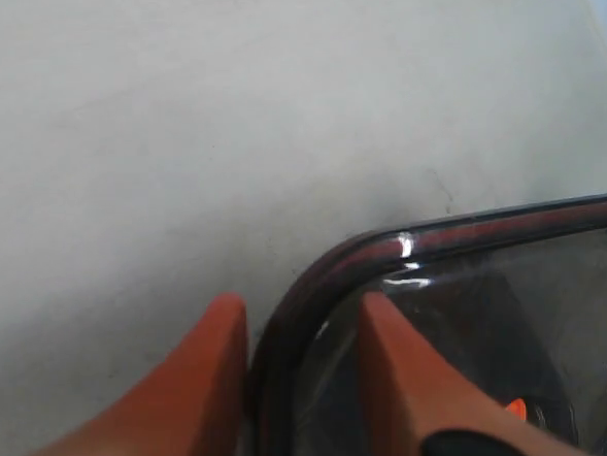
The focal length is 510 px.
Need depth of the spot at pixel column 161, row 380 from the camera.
Roughly 81 mm from the viewpoint.
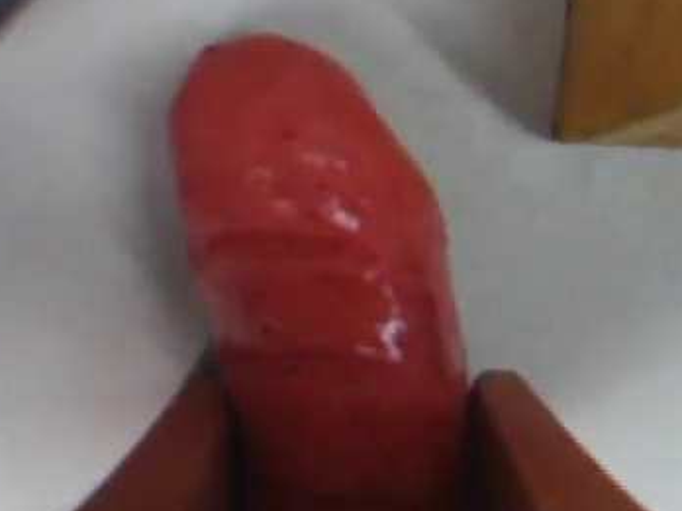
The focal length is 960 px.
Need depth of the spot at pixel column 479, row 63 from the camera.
Roughly 114 mm from the viewpoint.
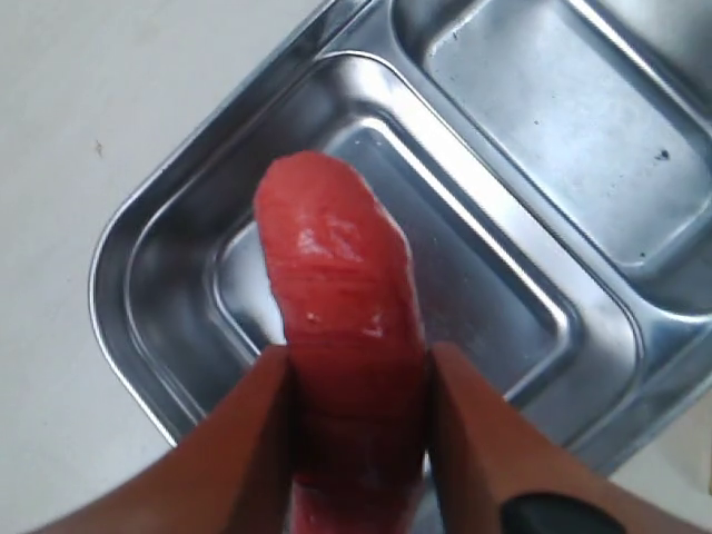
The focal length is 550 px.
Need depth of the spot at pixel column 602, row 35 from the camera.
Roughly 209 mm from the viewpoint.
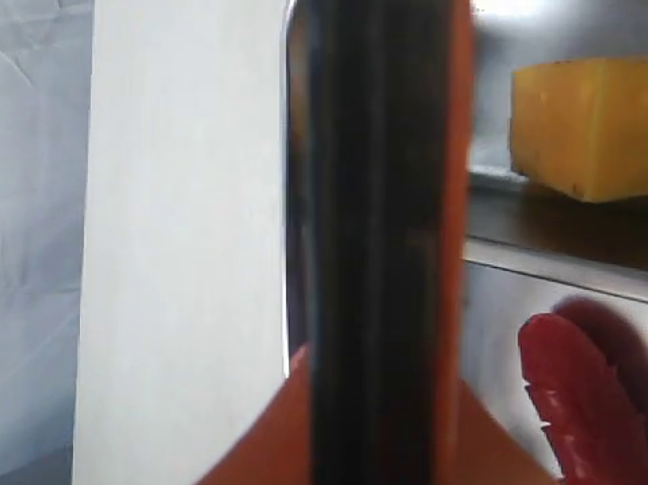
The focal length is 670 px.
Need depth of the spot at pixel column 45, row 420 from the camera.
Roughly 664 mm from the viewpoint.
